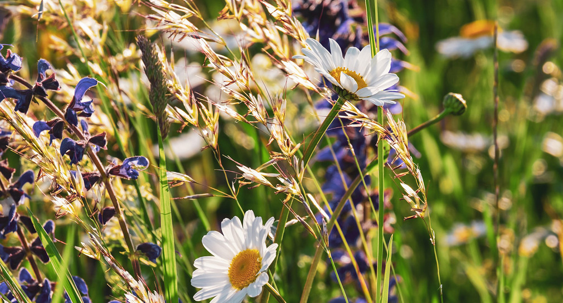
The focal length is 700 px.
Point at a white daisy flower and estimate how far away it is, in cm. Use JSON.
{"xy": [354, 71], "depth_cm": 28.1}
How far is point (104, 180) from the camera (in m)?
0.276
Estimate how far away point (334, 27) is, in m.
0.392
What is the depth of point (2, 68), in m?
0.264
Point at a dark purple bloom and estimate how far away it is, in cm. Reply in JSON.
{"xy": [78, 102], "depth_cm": 27.6}
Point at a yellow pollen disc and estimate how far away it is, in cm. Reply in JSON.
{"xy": [244, 268], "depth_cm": 26.5}
